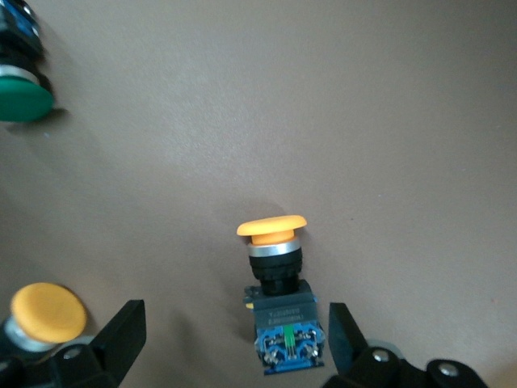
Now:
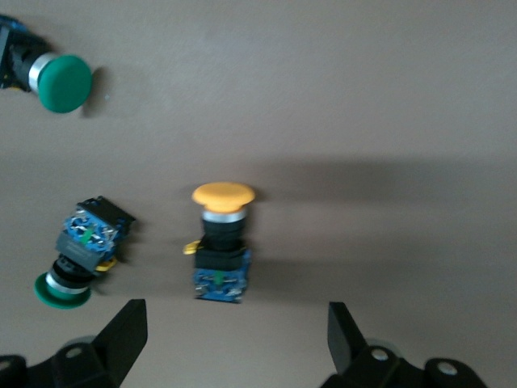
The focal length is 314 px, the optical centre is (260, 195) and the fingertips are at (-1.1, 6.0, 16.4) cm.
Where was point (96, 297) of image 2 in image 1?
out of view
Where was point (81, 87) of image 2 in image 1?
[29, 112]
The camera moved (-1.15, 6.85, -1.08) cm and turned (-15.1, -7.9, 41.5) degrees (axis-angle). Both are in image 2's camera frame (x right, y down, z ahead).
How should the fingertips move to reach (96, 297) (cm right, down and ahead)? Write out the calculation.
Match in image 1: out of view, so can't triangulate
Estimated depth ≈ 25.7 cm
Right of the camera ≈ -13.6 cm
Down from the camera ≈ 8.5 cm
Offset = (right, down, depth) − fingertips = (-13.6, 8.5, 25.7) − (-1.1, 6.0, 16.4) = (-12.5, 2.5, 9.3) cm
Between the fingers? no
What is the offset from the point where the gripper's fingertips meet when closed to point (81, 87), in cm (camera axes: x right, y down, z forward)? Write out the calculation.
Match in image 1: (29, 112)
Lens distortion: small
Corrected for the turn = (29, 112) rotated by (15.1, 7.9, -41.5) degrees = (57, 193)
Shift in y = 193 − 87 = 106 px
Pixels from centre = 193 − 195 = -2 px
Depth = (focal length × move down − pixels from centre × move ahead) ÷ shift = (314 × 6.85 − (-2) × (-1.08)) ÷ 106 = (2150.9 − 2.16) ÷ 106 = 2148.74 ÷ 106 = 20.3 cm
Right of the camera = (x − centre x) × depth ÷ focal length = (81 − 260) × 20.3 ÷ 314 = -11.6 cm
Down from the camera = (y − centre y) × depth ÷ focal length = (87 − 195) × 20.3 ÷ 314 = -7.0 cm
Offset = (right, down, depth) − fingertips = (-11.6, -7.0, 20.3) − (-1.1, 6.0, 16.4) = (-10.5, -13.0, 3.9) cm
Between the fingers? no
